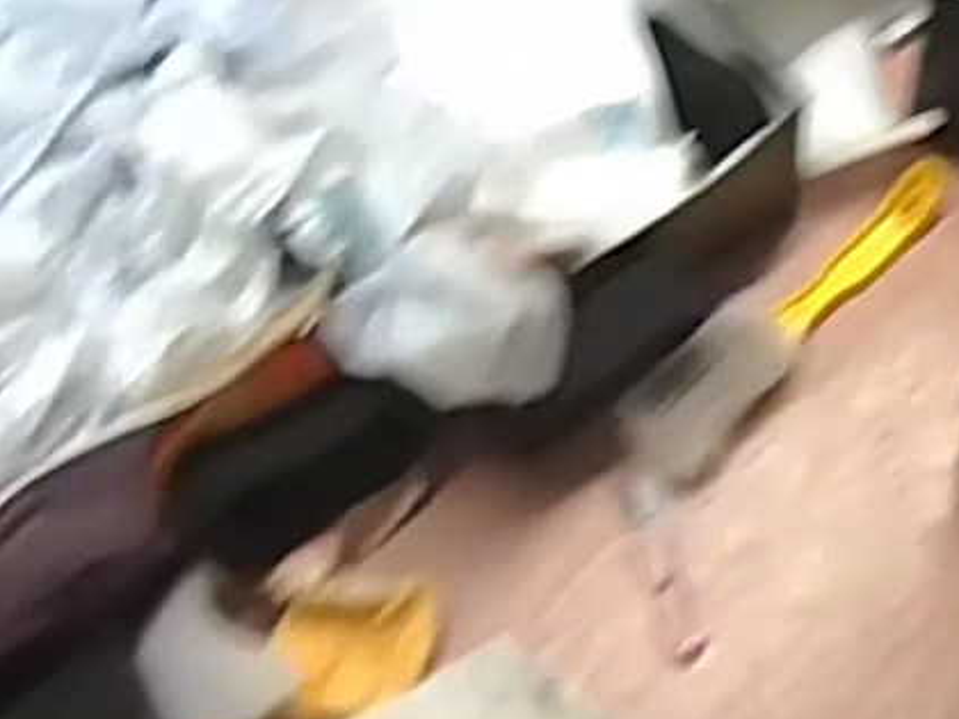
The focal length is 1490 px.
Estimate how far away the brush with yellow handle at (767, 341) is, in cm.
79.4
